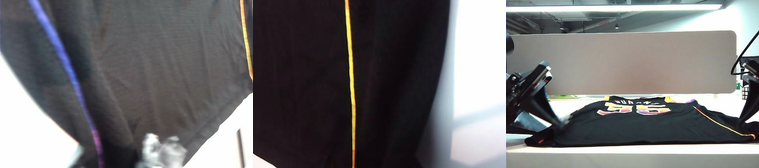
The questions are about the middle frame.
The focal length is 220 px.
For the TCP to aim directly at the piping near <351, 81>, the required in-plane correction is 0.018m to the left and 0.009m up.
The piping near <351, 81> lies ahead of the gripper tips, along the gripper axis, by 0.049m.
